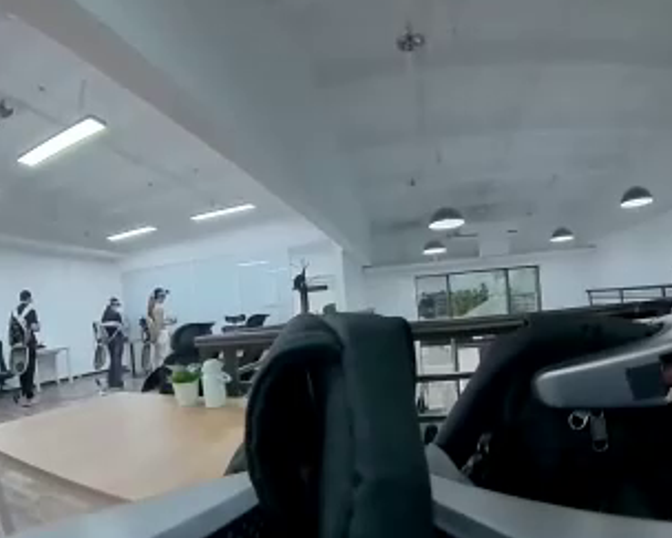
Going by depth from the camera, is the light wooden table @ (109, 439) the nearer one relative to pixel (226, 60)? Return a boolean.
true
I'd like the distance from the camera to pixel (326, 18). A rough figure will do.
275cm
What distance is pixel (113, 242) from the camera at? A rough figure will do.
650cm
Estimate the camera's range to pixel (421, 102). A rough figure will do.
421cm
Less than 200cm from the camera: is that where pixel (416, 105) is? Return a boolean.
false
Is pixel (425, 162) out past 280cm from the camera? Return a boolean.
true
